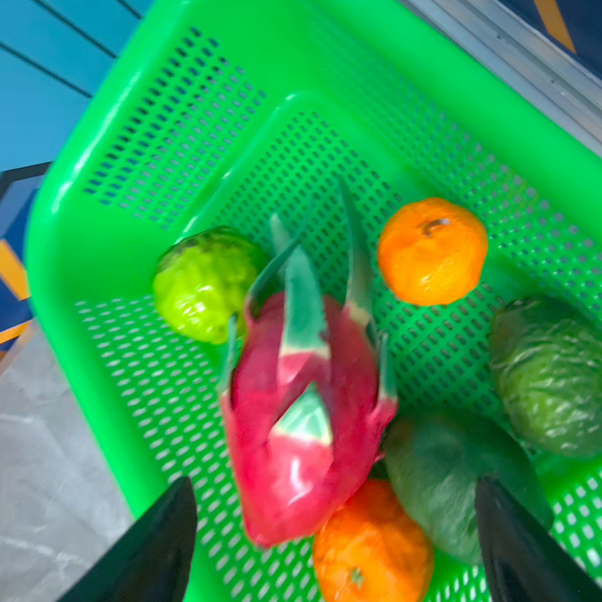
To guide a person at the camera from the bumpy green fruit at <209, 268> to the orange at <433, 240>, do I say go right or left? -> right
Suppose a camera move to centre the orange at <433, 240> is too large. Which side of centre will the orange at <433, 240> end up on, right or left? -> left
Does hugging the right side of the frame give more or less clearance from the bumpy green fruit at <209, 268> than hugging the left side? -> more
